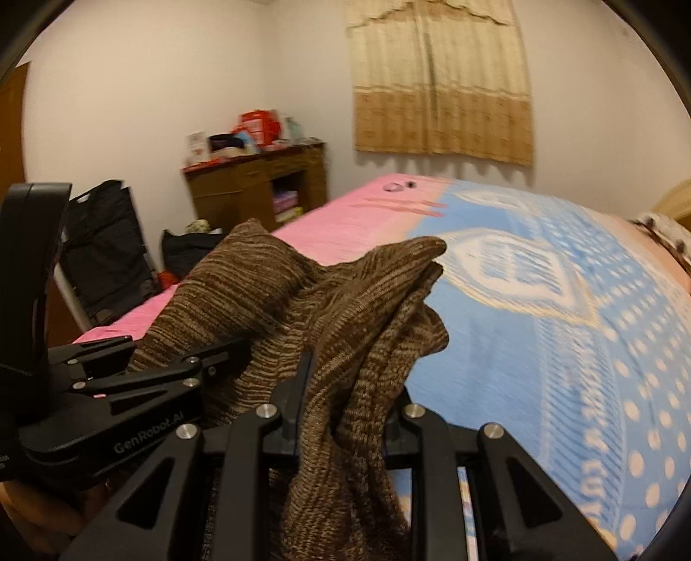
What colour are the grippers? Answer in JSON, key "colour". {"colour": "black"}
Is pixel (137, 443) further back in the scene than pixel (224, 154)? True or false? False.
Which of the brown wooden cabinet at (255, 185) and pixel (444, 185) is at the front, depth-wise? Pixel (444, 185).
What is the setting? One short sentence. It is a bedroom with a large bed in it.
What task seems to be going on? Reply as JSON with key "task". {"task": "handling a knitted cloth item with grippers, perhaps to fold it or lay it out"}
